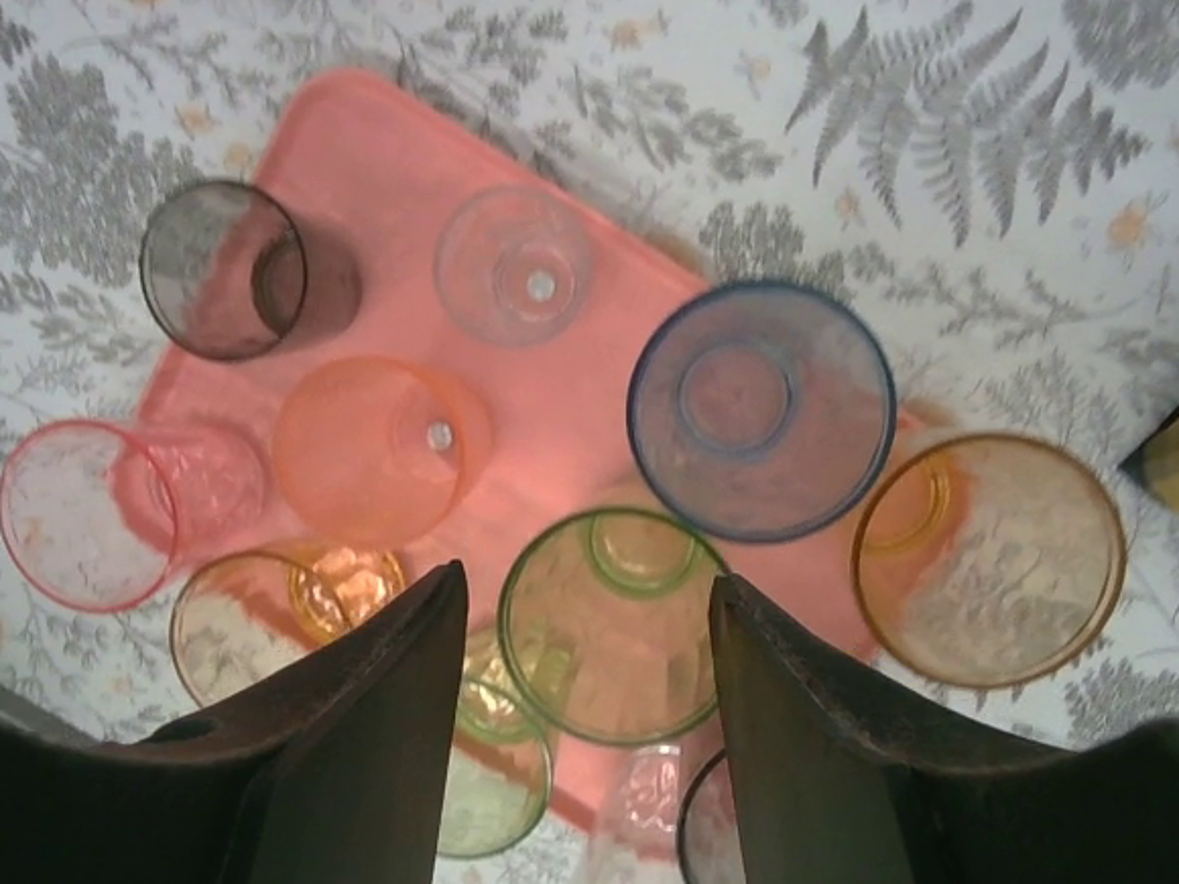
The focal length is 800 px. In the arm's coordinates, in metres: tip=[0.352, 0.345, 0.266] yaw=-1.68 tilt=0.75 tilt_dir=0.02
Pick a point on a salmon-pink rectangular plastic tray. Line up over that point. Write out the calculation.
Salmon-pink rectangular plastic tray: pixel (364, 163)
Going straight down, the gripper lands at: (634, 501)
Gap right in the image ≈ -0.144 m
Gap up in the image ≈ 0.144 m
Image right, in the arm's axes = (cos(yaw), sin(yaw)) = (cos(-1.68), sin(-1.68)) = (-0.109, -0.994)
Image up, in the arm's axes = (-sin(yaw), cos(yaw)) = (0.994, -0.109)
Move = gap right × image right + gap up × image up = -0.144 × (-0.109, -0.994) + 0.144 × (0.994, -0.109) = (0.159, 0.127) m
New position = tip + move = (0.352, 0.345) + (0.159, 0.127) = (0.511, 0.472) m
Distance to move = √(0.159² + 0.127²) = 0.203 m
Lined up to begin with (within 0.02 m)? 0.203 ≥ 0.02, so no
